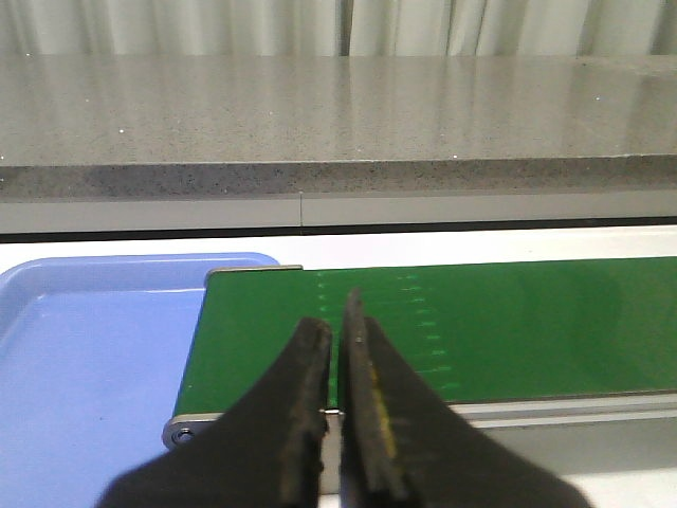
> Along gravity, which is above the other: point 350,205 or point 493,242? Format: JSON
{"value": "point 350,205"}
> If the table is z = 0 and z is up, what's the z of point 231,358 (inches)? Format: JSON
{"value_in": 2.5}
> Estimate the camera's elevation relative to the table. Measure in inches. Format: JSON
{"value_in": 12.0}
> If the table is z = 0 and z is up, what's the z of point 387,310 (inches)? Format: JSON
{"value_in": 2.6}
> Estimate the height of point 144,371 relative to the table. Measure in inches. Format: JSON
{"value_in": 0.0}
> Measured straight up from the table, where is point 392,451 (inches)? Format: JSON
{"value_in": 9.8}
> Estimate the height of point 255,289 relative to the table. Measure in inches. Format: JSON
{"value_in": 2.6}
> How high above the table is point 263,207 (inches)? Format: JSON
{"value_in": 1.4}
